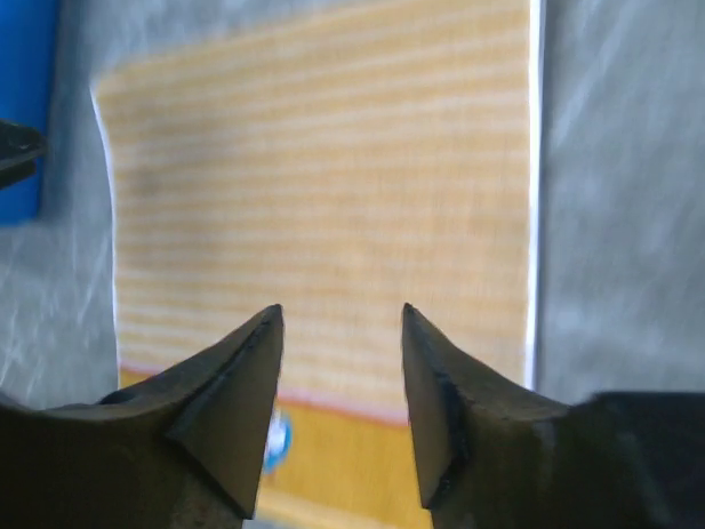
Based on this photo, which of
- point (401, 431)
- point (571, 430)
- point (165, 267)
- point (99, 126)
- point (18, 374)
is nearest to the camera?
point (571, 430)

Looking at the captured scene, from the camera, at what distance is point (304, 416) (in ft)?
1.048

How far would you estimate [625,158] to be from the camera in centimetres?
22.6

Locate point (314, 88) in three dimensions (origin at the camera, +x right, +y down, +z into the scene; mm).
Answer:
(-25, -117, 298)

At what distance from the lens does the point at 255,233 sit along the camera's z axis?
13.03 inches

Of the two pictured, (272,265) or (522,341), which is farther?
(272,265)

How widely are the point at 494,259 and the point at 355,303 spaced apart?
93mm

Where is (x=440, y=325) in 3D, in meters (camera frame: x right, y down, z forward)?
(0.053, 0.036, 0.270)

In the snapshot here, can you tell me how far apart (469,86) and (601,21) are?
0.237 feet

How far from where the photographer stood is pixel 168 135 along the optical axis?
0.372m

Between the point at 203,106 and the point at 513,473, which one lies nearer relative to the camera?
the point at 513,473

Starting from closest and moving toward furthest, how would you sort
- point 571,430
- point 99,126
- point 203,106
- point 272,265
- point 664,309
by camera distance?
1. point 571,430
2. point 664,309
3. point 272,265
4. point 203,106
5. point 99,126

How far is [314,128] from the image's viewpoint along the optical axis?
0.299 meters

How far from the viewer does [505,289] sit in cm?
25.1

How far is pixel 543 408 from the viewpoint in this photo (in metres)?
0.067

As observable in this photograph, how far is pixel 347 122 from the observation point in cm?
28.7

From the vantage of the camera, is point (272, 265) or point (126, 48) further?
point (126, 48)

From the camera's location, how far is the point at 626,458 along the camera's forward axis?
0.102 feet

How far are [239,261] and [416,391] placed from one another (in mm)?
250

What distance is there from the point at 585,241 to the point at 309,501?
0.833ft

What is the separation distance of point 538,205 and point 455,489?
0.667 ft

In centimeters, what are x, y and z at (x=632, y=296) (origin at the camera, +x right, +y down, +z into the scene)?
(14.4, 1.6, 22.8)

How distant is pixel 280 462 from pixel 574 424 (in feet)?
1.083
